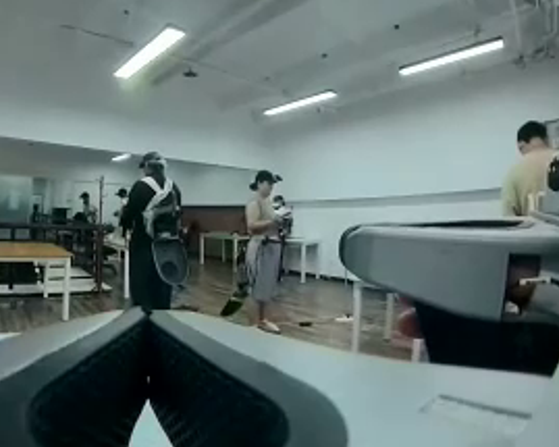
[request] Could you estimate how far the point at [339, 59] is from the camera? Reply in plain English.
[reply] The point at [339, 59] lies at roughly 439 centimeters from the camera.
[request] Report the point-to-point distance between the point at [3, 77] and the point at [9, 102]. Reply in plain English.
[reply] Measured point to point, the point at [3, 77] and the point at [9, 102] are 38 centimeters apart.
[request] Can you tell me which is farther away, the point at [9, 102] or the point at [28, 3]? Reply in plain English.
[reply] Of the point at [9, 102] and the point at [28, 3], the camera is farther from the point at [9, 102].
